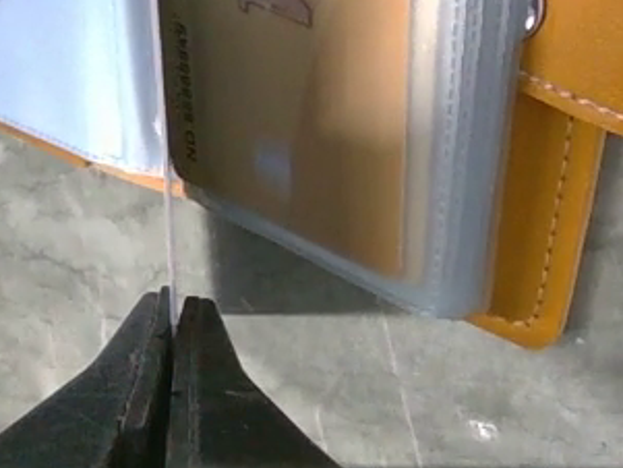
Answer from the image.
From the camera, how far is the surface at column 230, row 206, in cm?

15.1 cm

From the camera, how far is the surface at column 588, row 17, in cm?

10.6 cm

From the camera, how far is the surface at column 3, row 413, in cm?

27.7 cm

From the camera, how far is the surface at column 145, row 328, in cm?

12.3 cm

